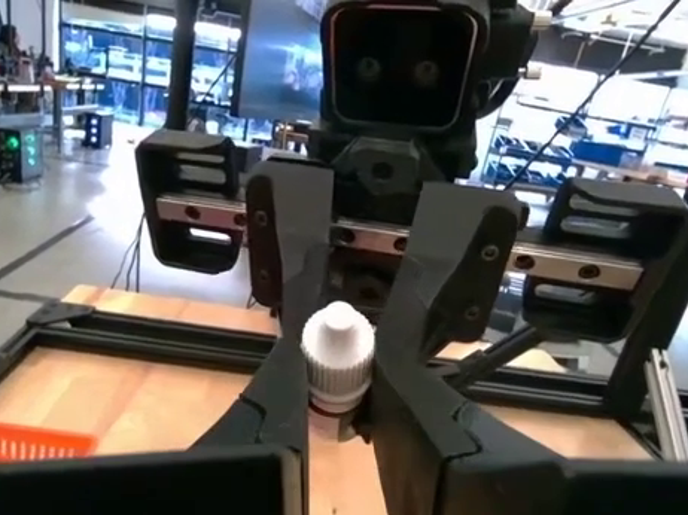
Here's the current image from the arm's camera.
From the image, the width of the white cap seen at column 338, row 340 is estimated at 1.2 cm.
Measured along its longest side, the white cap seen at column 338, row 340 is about 2.1 cm.
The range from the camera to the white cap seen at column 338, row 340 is 8.9 cm.
